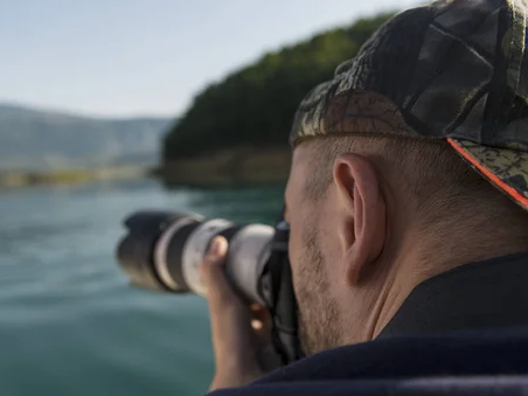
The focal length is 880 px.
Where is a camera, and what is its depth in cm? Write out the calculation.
Pixel: (245, 264)
Edge pixels: (124, 224), (294, 297)
Apparent span = √((294 - 124)² + (297 - 224)²) = 185 px
Actual span ≈ 15.0 cm
Distance = focal length × actual span / apparent span = 880 × 15.0 / 185 = 71.4 cm
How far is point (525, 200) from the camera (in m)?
0.417
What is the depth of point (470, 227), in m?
0.428
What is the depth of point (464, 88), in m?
0.441
